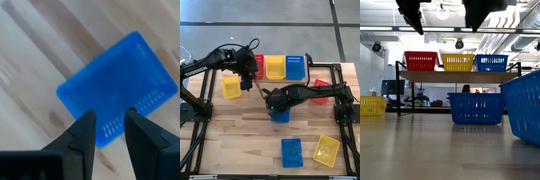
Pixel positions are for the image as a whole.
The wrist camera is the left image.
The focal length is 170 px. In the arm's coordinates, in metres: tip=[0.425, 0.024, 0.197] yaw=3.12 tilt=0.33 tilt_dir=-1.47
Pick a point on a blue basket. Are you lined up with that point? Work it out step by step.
Blue basket: pixel (118, 86)
Going straight down, the gripper lands at: (104, 93)
Error right in the picture ≈ 0.027 m
Error up in the picture ≈ 0.014 m
Picture right, in the arm's axes = (cos(yaw), sin(yaw)) = (cos(3.12), sin(3.12)) = (-1.000, 0.022)
Picture up, in the arm's axes = (-sin(yaw), cos(yaw)) = (-0.022, -1.000)
Move = error right × picture right + error up × picture up = 0.027 × (-1.000, 0.022) + 0.014 × (-0.022, -1.000) = (-0.027, -0.013) m
Goal = tip + move = (0.425, 0.024) + (-0.027, -0.013) = (0.398, 0.011) m
Length of the move = √((-0.027)² + (-0.013)²) = 0.030 m
Lined up (within 0.02 m)? 0.030 ≥ 0.02, so no
